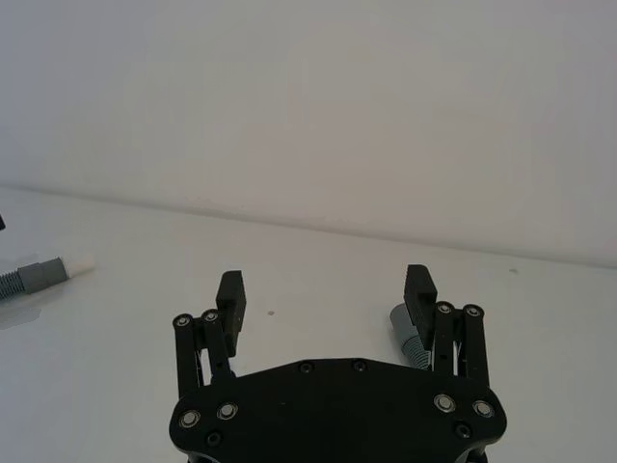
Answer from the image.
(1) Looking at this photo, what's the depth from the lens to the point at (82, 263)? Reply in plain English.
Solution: Looking through the camera, the point at (82, 263) is about 40.1 cm away.
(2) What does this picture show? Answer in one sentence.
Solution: It shows a black robotic gripper in front of a pale surface with two grey ribbed tube-like pieces on it.
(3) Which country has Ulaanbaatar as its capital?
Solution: Mongolia
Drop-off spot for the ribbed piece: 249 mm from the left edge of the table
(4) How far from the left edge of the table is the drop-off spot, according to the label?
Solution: 249 mm
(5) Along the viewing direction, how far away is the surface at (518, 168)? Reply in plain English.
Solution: The surface at (518, 168) has a depth from the camera of 39.5 cm.
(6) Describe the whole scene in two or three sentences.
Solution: A black two-fingered gripper reaches in from the bottom of the view over a plain, pale surface with a whitish wall behind it. A grey ribbed tube with a white tip lies at the left, and another grey ribbed piece is partly hidden behind the gripper's right finger.
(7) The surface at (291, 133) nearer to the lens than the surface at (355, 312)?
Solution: no
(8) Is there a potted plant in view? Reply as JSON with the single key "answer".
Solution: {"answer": "no"}
